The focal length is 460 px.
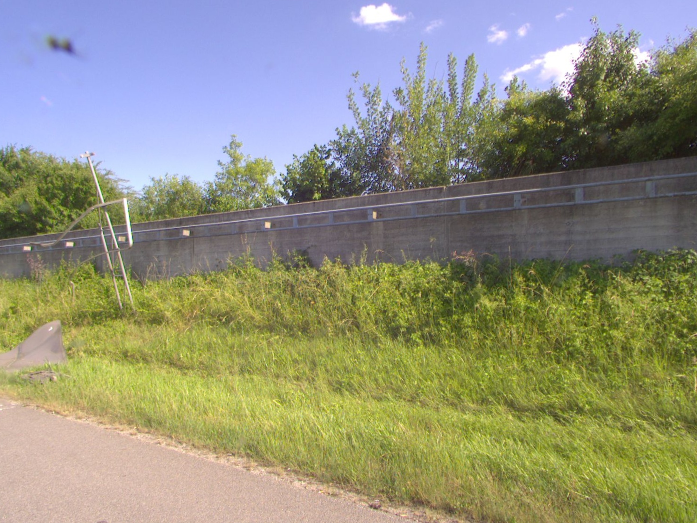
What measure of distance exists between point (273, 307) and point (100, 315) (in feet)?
16.2

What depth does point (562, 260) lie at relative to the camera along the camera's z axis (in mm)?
7356

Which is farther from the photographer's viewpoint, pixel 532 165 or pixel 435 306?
pixel 532 165

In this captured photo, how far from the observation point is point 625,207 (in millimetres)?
7041

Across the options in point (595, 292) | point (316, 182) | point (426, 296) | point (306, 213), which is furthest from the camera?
point (316, 182)

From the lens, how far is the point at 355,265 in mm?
8480

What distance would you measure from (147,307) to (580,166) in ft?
29.5

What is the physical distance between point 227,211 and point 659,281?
389 inches

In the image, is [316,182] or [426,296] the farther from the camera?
[316,182]

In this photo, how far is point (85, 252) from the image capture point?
43.3ft

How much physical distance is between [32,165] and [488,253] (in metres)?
21.4

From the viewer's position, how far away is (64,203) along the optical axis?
660 inches

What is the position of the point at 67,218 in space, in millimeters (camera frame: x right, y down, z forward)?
(-10500, -1575, 16460)

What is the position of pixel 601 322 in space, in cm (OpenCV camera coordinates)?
(316, 74, 606)

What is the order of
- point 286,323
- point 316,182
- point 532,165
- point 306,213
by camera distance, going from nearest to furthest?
1. point 286,323
2. point 532,165
3. point 306,213
4. point 316,182

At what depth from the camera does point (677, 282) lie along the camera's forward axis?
621cm

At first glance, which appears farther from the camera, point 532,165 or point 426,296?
point 532,165

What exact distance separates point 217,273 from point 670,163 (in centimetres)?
861

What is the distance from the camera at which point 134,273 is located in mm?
12136

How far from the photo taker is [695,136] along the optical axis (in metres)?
7.04

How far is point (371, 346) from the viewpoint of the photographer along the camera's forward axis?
7.03 metres

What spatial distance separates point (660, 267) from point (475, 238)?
2538mm

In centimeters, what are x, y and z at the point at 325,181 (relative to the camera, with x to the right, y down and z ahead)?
(-56, -179, 1077)
